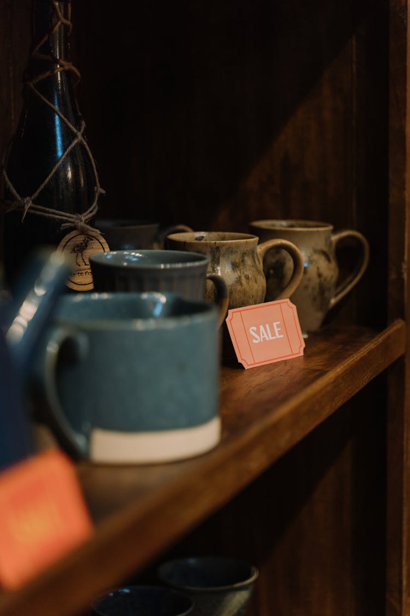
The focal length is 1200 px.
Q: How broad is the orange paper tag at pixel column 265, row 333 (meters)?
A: 0.056 m
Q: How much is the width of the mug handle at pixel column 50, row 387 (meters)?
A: 0.030 m
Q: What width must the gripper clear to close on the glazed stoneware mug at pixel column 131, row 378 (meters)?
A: 0.102 m
